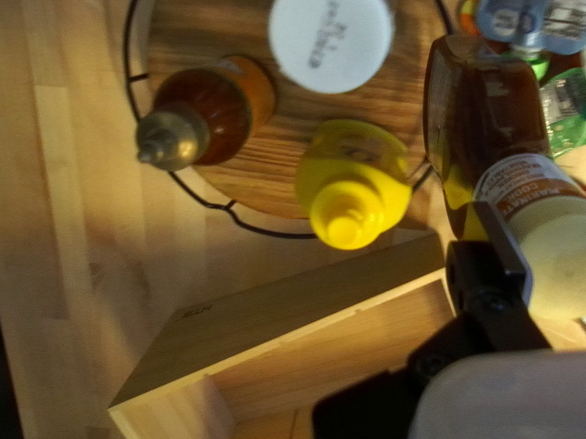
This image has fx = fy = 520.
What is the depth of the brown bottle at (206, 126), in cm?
28.7
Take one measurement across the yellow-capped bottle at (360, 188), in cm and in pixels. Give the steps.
Actual size: about 6.9 cm
Edges: (301, 160), (405, 211)
Size in pixels = sqrt((405 - 301)^2 + (211 - 160)^2) = 116 px
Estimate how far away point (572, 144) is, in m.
0.404
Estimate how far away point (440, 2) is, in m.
0.363
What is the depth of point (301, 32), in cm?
17.9
